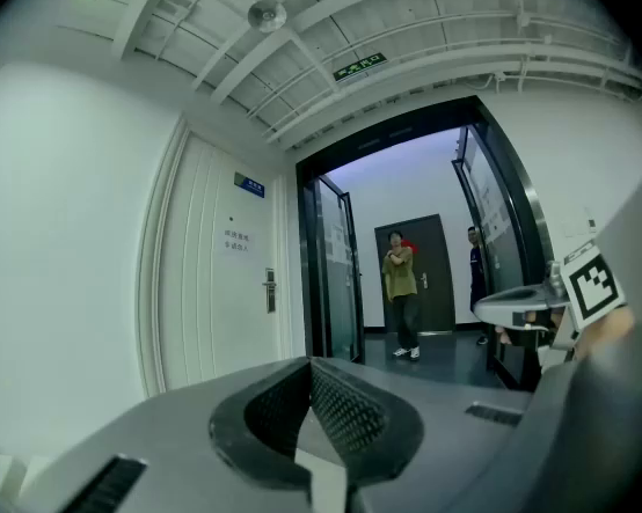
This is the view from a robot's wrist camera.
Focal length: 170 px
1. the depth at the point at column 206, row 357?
The camera is 76.4 centimeters from the point at column 206, row 357.
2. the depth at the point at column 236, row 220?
The camera is 113.6 centimeters from the point at column 236, row 220.
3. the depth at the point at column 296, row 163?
The camera is 189.0 centimeters from the point at column 296, row 163.
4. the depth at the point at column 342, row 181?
The camera is 436.8 centimeters from the point at column 342, row 181.
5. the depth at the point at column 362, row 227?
The camera is 397.1 centimeters from the point at column 362, row 227.
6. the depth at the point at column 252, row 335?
The camera is 105.3 centimeters from the point at column 252, row 335.
